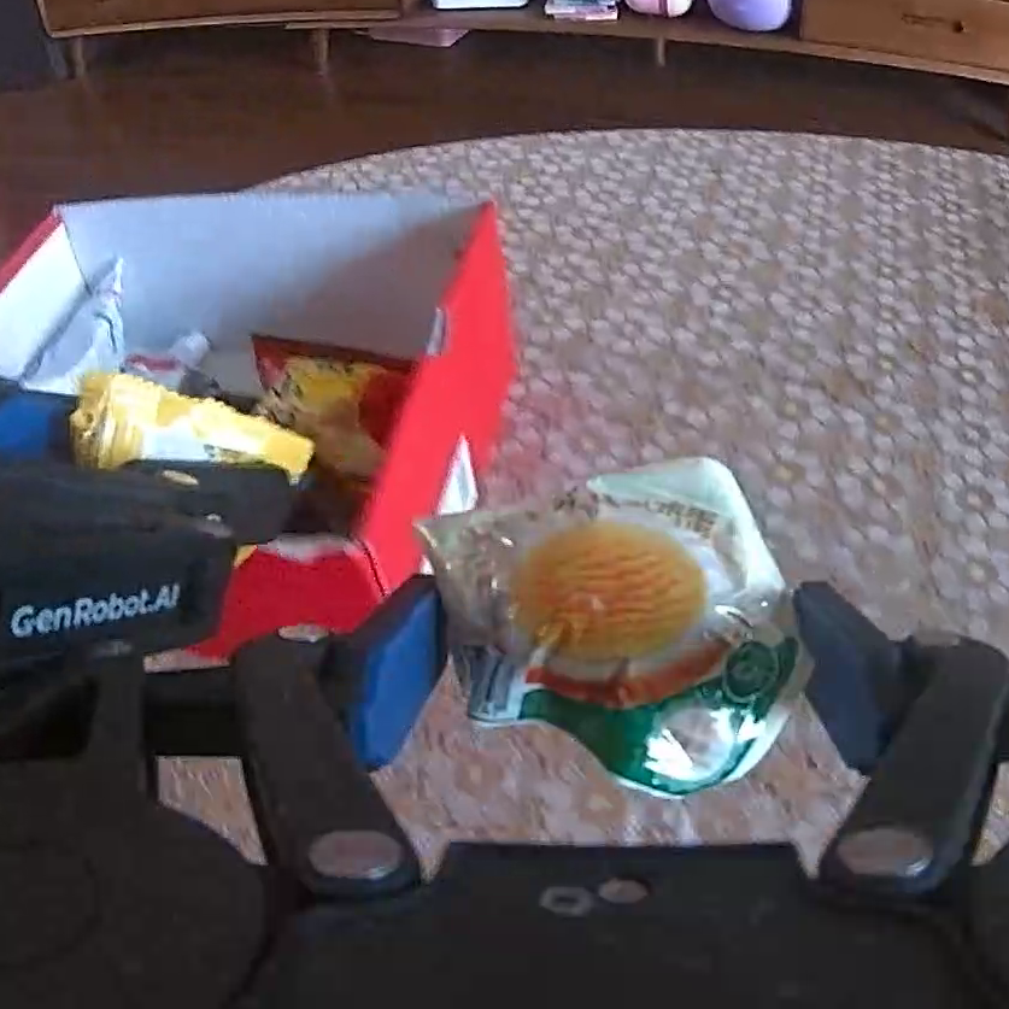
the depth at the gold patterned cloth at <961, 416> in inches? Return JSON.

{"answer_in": 18.2}

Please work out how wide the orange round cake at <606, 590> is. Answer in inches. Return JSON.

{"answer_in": 1.1}

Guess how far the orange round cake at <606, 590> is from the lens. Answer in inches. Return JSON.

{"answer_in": 5.1}

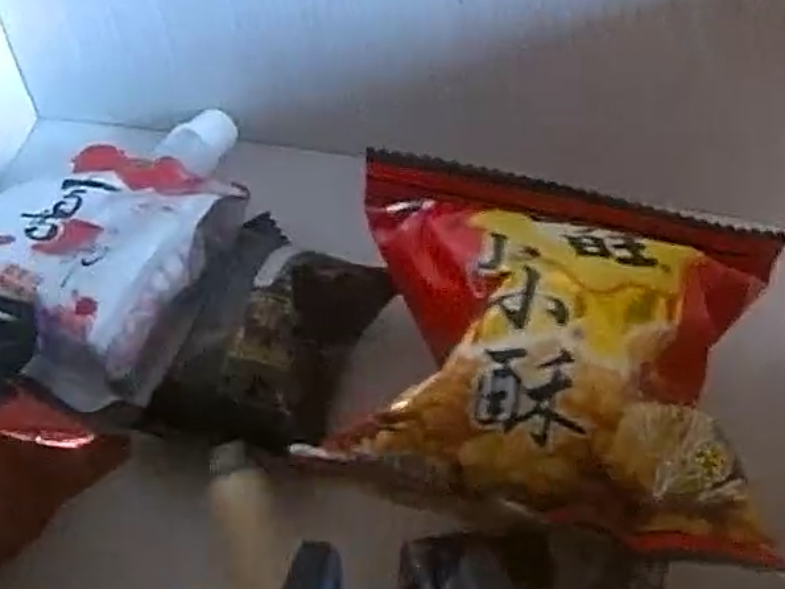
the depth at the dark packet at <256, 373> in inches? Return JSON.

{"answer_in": 9.3}

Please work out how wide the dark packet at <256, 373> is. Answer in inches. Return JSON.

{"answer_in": 1.6}

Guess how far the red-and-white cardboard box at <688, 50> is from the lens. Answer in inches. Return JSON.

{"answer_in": 9.6}

